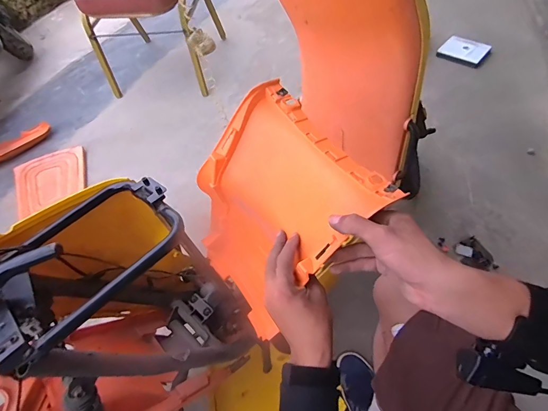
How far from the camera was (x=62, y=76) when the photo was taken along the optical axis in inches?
69.33

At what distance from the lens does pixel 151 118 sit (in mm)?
1590

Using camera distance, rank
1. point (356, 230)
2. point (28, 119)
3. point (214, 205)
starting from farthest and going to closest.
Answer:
point (28, 119)
point (214, 205)
point (356, 230)

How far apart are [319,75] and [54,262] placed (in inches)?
25.92

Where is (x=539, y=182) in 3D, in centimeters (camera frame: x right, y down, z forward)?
(91.3, -7.9, 122.7)

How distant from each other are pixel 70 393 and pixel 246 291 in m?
0.286

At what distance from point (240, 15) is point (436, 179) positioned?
1471 millimetres

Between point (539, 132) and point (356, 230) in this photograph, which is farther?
point (539, 132)

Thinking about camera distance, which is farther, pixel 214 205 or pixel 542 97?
pixel 542 97

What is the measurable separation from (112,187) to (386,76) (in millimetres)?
555

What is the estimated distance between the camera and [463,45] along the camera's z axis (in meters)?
1.641

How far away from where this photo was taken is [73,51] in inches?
77.26

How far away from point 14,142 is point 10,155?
5.6 cm

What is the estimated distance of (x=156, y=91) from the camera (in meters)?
1.679

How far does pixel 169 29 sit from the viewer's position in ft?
6.064

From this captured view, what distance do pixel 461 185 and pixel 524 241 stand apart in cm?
26.3

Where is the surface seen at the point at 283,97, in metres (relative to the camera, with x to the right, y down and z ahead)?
(0.013, -0.149, 0.494)

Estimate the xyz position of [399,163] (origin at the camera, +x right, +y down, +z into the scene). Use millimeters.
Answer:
(285, -94, 810)

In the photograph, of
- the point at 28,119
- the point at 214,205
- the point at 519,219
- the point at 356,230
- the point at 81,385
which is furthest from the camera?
the point at 28,119

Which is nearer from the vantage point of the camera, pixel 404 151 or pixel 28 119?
pixel 404 151

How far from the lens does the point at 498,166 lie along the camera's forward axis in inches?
51.36

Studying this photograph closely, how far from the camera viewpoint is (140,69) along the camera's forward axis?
72.77 inches

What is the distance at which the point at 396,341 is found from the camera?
0.523 meters
